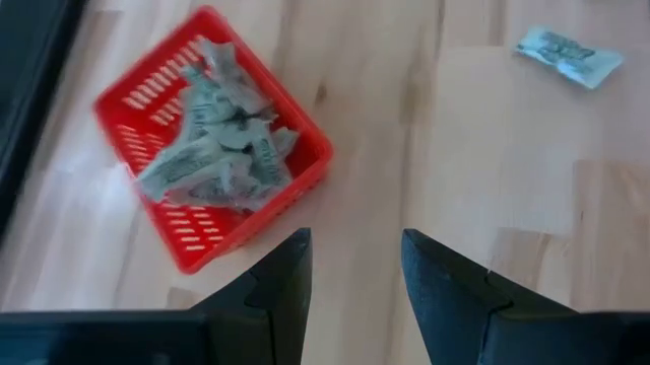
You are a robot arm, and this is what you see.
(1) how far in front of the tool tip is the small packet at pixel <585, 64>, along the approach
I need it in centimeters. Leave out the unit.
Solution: 12.1
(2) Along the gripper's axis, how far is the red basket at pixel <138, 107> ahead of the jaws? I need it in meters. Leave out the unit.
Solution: 0.158
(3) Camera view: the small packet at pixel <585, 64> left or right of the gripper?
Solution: right
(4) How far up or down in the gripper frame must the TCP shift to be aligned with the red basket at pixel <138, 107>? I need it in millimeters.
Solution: up by 26
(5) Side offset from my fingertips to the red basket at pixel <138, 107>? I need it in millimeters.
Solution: left by 155
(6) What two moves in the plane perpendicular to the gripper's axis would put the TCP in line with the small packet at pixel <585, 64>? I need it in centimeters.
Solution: right by 15.0; up by 5.7
